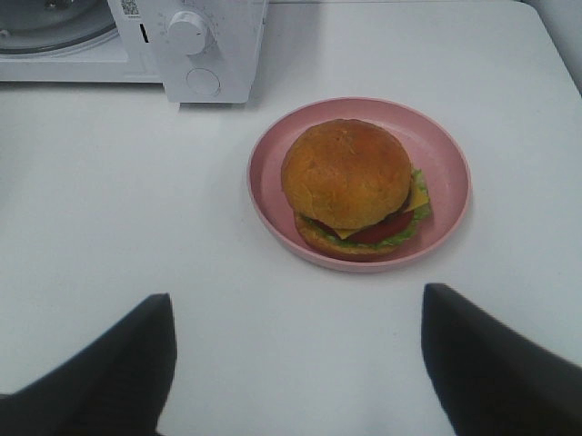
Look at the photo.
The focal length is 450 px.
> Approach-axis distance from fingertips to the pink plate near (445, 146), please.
That'd be 0.336 metres.
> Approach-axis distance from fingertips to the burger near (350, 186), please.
That'd be 0.217 metres.
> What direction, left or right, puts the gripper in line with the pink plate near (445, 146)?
Right!
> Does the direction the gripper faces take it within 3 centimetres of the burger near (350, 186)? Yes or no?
no
